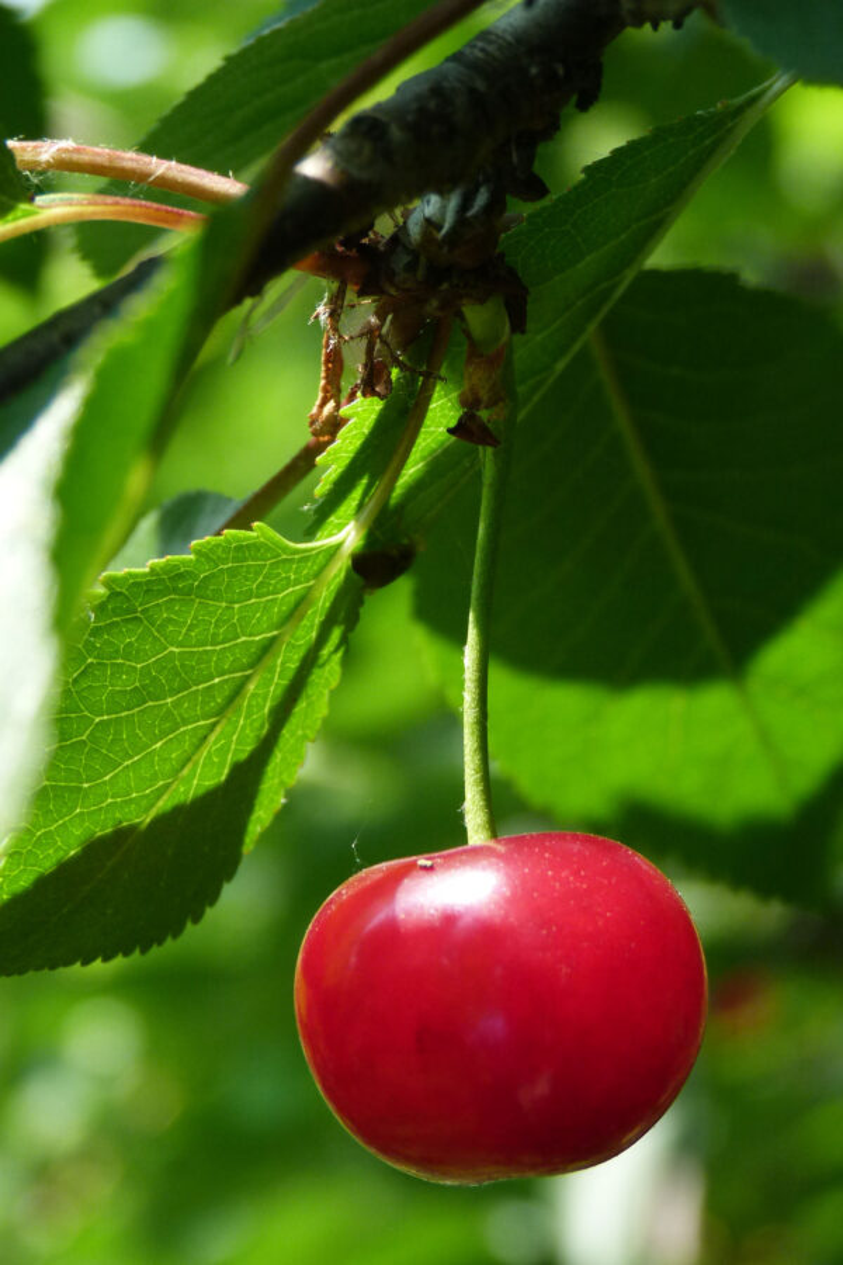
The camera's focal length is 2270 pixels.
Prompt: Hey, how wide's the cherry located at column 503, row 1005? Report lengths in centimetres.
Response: 2.0

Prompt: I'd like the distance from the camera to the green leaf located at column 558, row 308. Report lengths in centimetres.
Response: 12.8

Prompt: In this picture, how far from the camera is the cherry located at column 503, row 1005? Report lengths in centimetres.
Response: 10.8

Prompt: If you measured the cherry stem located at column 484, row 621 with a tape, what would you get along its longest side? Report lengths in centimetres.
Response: 2.7

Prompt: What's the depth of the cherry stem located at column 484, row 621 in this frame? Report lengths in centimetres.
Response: 12.2

